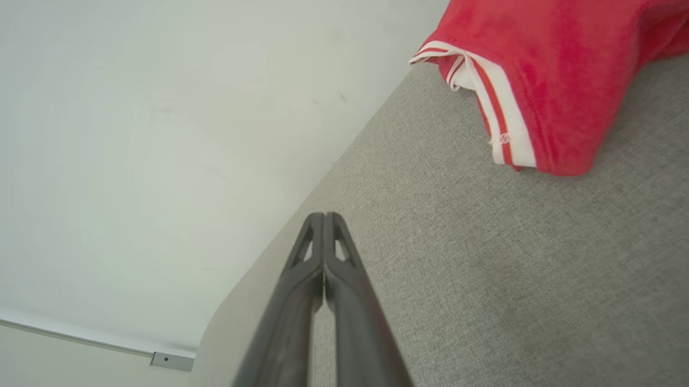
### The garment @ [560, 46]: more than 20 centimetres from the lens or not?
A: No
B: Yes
A

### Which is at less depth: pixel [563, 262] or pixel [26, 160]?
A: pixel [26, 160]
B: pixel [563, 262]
B

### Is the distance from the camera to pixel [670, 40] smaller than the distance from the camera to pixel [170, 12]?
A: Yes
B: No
A

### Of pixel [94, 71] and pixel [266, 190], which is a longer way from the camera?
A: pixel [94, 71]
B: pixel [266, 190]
B

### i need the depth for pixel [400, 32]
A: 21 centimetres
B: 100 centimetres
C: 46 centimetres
C

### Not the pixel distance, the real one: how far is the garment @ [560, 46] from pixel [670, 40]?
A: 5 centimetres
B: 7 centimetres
A

